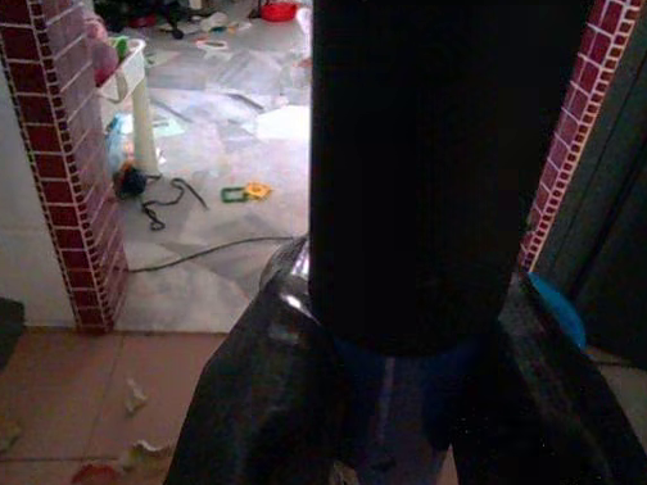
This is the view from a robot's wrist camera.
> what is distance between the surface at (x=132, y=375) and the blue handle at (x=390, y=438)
Approximately 40.4 inches
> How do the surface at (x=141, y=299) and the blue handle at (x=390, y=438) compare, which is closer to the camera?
The blue handle at (x=390, y=438)
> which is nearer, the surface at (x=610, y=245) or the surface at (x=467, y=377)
The surface at (x=467, y=377)
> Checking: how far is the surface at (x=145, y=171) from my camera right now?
Approximately 59.9 inches
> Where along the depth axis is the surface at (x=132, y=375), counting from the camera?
Approximately 39.6 inches
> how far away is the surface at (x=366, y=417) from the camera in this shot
Approximately 2.8 inches
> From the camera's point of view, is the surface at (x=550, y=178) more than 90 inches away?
No
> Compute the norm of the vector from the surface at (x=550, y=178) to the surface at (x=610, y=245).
Approximately 6.9 inches
